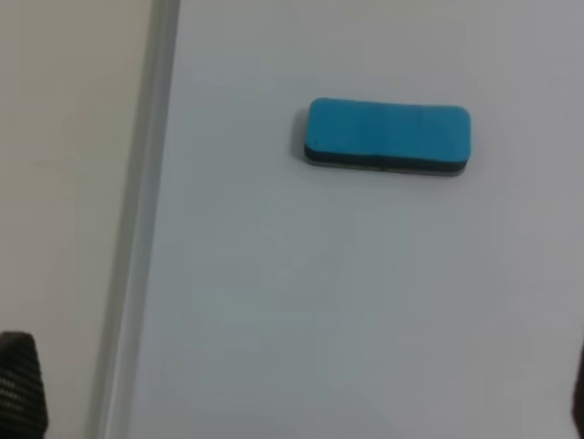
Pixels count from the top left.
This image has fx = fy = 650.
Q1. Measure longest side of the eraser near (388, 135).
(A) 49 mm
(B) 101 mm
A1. B

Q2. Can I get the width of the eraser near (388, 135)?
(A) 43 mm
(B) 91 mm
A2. A

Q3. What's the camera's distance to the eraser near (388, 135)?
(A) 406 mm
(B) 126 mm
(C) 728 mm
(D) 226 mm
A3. A

